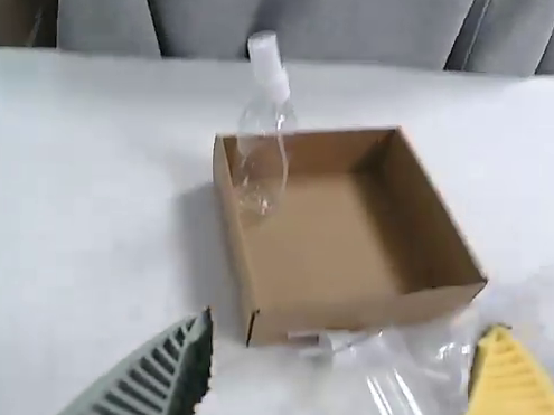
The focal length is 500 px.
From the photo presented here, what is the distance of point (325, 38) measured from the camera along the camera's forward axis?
519mm

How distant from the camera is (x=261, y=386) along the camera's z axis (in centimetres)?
31.4

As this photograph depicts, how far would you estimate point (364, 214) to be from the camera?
0.414 m

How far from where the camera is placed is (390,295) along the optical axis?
1.038ft

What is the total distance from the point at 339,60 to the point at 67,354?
0.397m

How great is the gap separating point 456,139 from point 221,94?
233 mm

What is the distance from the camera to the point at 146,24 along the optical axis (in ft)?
1.606

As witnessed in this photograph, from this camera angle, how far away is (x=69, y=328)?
31.9 centimetres

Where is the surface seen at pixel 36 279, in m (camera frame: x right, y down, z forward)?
(-0.164, 0.049, 0.338)

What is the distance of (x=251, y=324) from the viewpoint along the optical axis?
0.312 metres

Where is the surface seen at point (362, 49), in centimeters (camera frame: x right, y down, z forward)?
(8.9, -16.5, 53.7)

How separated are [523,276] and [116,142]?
0.348m

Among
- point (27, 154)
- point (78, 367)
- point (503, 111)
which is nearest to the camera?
point (78, 367)

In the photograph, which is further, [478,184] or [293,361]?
[478,184]

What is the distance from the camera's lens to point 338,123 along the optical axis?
490mm

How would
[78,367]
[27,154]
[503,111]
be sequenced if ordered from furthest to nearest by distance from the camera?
[503,111]
[27,154]
[78,367]

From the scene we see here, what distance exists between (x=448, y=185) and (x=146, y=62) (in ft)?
1.042

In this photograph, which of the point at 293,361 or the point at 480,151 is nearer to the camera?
the point at 293,361

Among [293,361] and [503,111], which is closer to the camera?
[293,361]

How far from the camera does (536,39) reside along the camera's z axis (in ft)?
1.835

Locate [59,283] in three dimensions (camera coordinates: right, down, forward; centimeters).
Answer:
(-14.8, 5.2, 33.8)

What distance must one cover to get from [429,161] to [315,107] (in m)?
0.120

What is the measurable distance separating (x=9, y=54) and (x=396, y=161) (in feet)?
1.261
